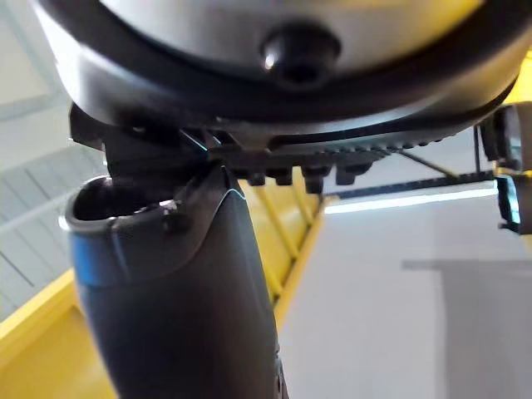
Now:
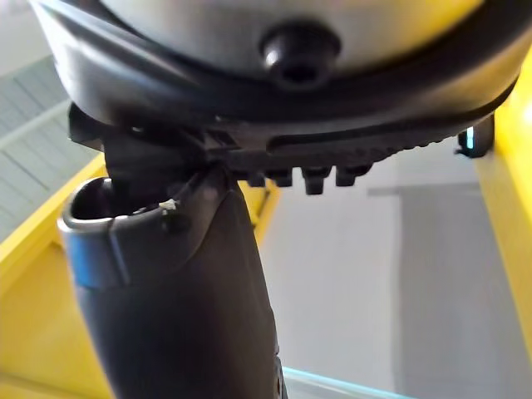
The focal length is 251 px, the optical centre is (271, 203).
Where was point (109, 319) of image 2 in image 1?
on the gripper
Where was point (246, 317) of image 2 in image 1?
on the gripper
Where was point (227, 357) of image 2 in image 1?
on the gripper
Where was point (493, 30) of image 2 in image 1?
on the gripper
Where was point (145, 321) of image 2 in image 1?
on the gripper
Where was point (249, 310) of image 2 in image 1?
on the gripper
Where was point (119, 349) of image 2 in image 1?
on the gripper
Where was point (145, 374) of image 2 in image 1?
on the gripper
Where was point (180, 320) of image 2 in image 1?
on the gripper
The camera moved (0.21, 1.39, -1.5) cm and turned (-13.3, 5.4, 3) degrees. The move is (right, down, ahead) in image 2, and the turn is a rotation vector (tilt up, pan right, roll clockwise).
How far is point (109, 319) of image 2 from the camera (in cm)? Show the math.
Same point in image 1: it moves with the camera, so can't triangulate
Estimated depth ≈ 6.2 cm
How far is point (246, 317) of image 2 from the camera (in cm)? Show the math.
Same point in image 1: it moves with the camera, so can't triangulate
Estimated depth ≈ 7.3 cm
